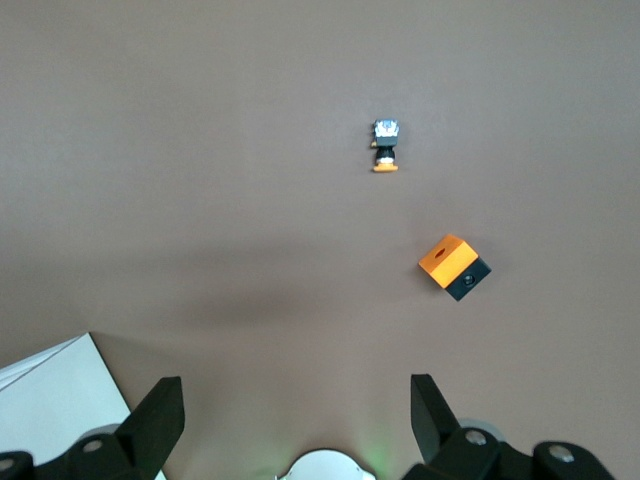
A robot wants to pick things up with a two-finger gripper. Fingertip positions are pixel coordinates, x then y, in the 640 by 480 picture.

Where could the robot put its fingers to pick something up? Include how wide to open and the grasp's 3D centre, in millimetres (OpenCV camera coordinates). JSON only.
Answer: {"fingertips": [[368, 146], [401, 146]], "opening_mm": 54, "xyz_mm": [99, -152, 616]}

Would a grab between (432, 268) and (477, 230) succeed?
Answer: No

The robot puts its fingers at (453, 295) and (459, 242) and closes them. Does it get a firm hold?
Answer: No

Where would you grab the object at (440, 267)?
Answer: [[436, 288], [472, 246]]

